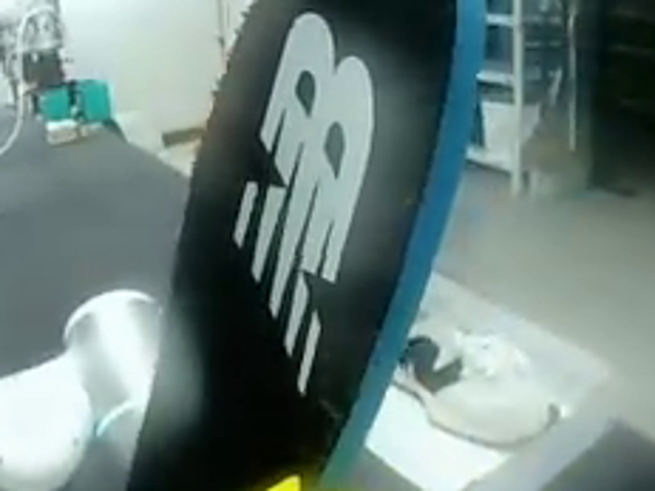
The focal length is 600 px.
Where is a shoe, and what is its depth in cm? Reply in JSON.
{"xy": [474, 384], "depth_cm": 65.4}
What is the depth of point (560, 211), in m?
3.334
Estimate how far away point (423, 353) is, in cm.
70.1
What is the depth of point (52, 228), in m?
1.392
